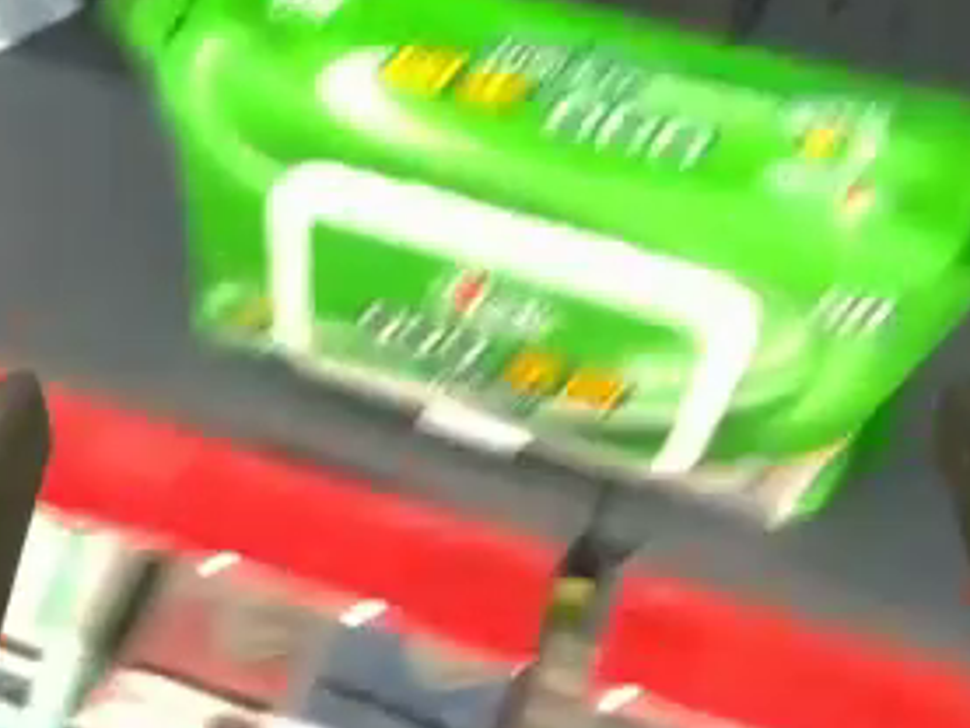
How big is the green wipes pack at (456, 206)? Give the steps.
Actual size ≈ 18.4 cm
Endpoints: (172, 136), (951, 329)
Size in the image = √((951 - 172)² + (329 - 136)²) = 803 px
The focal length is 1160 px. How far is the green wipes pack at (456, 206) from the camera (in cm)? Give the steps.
Distance = focal length × actual size / size in the image = 1160 × 18.4 / 803 = 26.6 cm
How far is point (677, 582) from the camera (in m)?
0.306
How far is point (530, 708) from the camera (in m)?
0.690
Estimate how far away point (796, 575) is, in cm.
30.7
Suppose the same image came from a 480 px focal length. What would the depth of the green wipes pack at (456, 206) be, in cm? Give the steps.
Distance = focal length × actual size / size in the image = 480 × 18.4 / 803 = 11.0 cm
